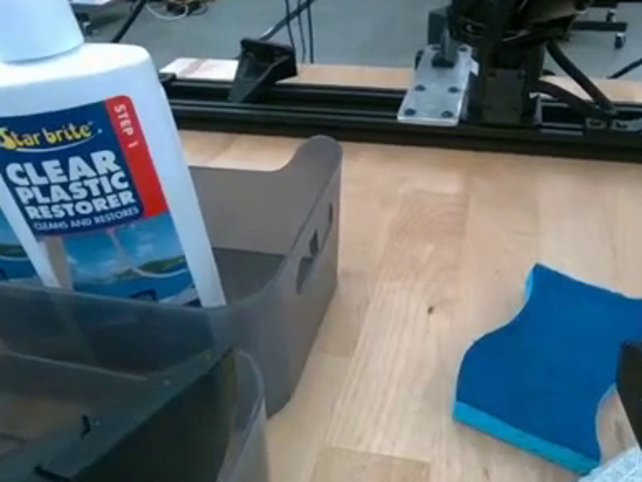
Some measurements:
- In terms of distance to the camera, which is greater: the point at (153,221) or the point at (247,83)?
1) the point at (153,221)
2) the point at (247,83)
- 2) the point at (247,83)
- What depth does the camera see the point at (52,303) at?
1) 2.1 cm
2) 21.5 cm
3) 4.6 cm
4) 9.9 cm
- 2) 21.5 cm
- From the camera's point of view, which is nearer: the point at (196,242) or the point at (358,100)?
1) the point at (196,242)
2) the point at (358,100)
- 1) the point at (196,242)
- the depth at the point at (158,96)?
1) 19.8 cm
2) 13.8 cm
- 1) 19.8 cm
- Give me the range from the camera to the point at (518,464).
1) 8.6 cm
2) 21.5 cm
3) 34.1 cm
4) 13.6 cm
- 2) 21.5 cm
